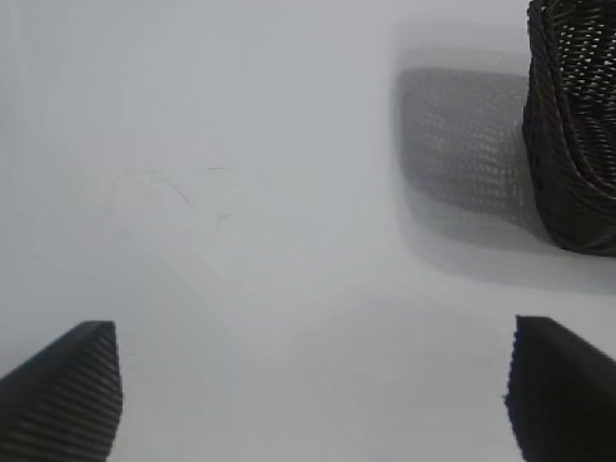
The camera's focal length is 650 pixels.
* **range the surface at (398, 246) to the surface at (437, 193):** 58 mm
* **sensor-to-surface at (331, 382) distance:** 371 mm
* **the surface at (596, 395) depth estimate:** 95 mm
